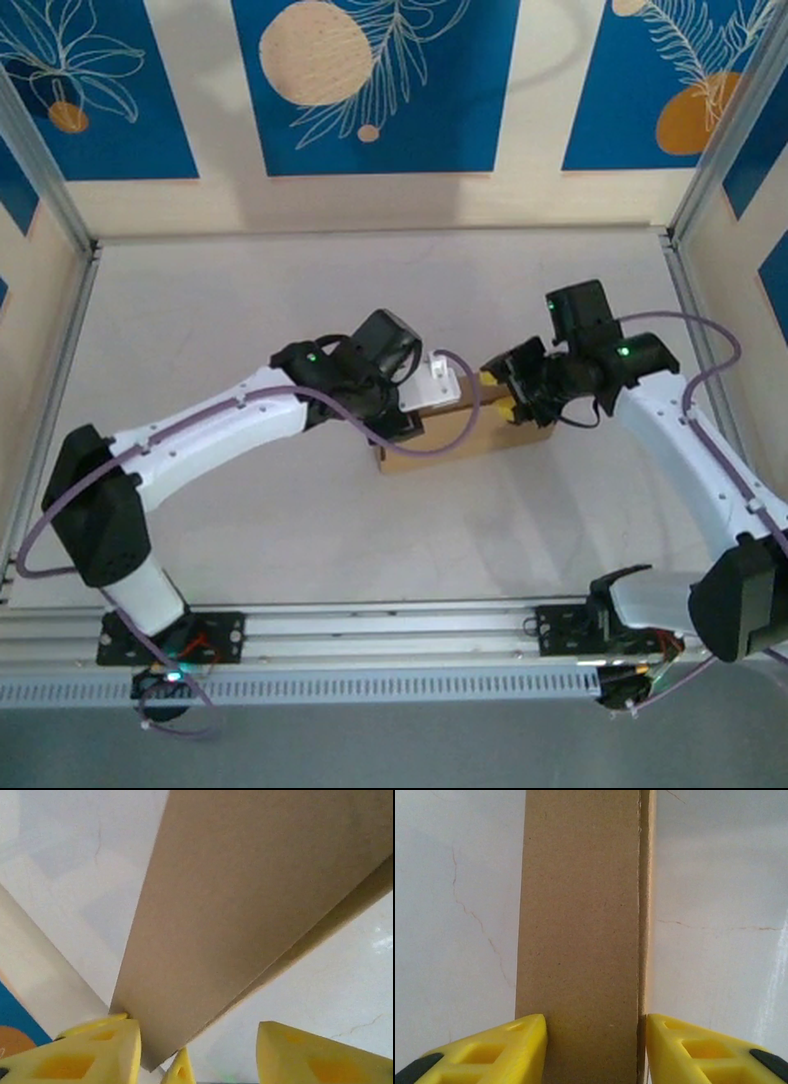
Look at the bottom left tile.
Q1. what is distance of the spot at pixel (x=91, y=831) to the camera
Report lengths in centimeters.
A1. 39.7

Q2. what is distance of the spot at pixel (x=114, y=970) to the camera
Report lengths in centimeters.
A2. 61.2

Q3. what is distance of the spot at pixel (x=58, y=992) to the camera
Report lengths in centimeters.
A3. 78.0

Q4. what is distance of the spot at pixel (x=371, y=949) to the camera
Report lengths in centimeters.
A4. 25.3

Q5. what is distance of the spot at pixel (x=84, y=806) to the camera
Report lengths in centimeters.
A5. 37.7

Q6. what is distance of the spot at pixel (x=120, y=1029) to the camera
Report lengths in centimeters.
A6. 8.4

